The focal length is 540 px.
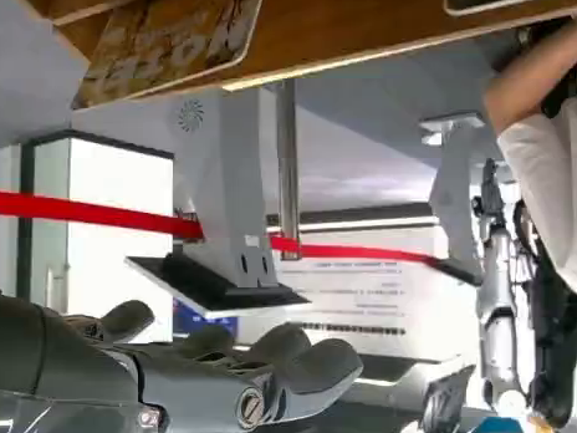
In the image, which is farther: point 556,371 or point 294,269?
point 294,269

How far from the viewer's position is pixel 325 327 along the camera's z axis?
7.75 metres

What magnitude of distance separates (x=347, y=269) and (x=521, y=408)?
5.85 meters

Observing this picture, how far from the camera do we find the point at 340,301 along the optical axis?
301.59 inches

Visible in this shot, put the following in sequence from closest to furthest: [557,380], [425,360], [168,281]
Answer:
[168,281] → [557,380] → [425,360]

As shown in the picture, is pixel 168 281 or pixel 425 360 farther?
pixel 425 360

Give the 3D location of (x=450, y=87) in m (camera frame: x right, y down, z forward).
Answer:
(0.806, -0.652, 2.834)

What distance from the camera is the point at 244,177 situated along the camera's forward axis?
4.840 ft

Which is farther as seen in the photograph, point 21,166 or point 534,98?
point 21,166

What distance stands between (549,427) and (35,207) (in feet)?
5.43

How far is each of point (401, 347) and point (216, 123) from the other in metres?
6.29

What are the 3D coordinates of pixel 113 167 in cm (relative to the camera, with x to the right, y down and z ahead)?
(-126.0, -35.4, 375.0)

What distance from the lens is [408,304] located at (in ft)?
23.60

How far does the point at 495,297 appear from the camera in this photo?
5.951ft

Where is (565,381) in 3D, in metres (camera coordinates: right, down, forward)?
(0.819, 0.493, 1.747)

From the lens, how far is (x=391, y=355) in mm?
7253

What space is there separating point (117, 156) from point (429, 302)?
466.3 cm

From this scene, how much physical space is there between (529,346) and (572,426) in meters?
0.25

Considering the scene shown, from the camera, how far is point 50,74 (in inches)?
96.76

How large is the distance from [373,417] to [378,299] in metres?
1.48

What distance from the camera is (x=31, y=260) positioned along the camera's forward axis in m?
3.48

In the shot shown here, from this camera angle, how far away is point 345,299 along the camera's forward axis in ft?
25.00

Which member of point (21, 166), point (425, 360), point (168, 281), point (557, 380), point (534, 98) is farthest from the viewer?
point (425, 360)
